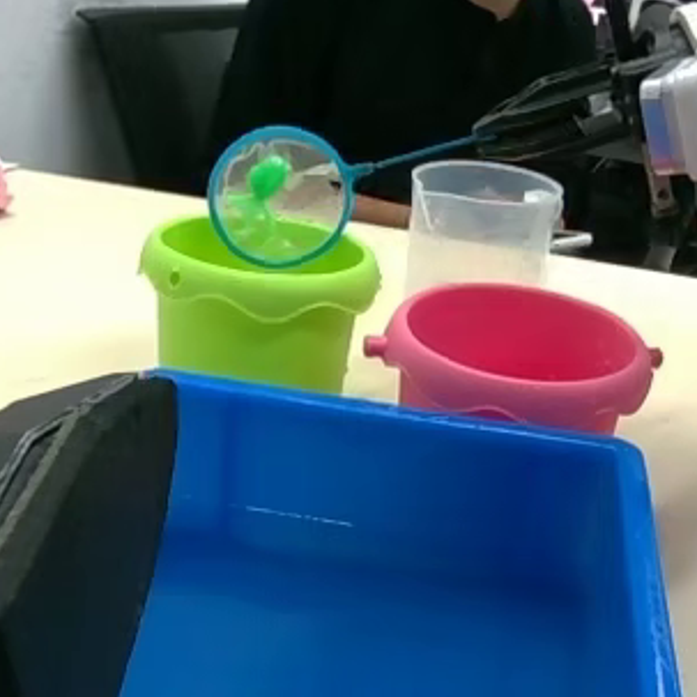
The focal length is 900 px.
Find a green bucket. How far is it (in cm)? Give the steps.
Pixel: (242, 320)
Opposite edges: (156, 288), (354, 316)
Size in pixels = √((354 - 156)² + (316 - 288)²) = 200 px
Real size ≈ 8.7 cm
Depth = focal length · real size / size in pixels = 900 · 8.7 / 200 = 39.1 cm
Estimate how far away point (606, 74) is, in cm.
39.3
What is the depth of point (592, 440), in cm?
32.0
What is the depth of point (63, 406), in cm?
7.9
